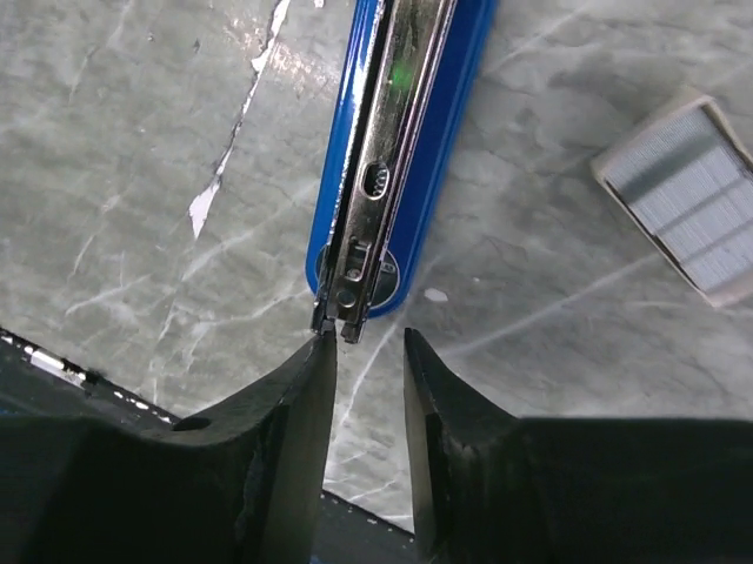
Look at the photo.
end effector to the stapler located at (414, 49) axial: 0.9 in.
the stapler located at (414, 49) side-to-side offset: 0.5 in to the right.
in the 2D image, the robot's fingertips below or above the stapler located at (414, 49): Below.
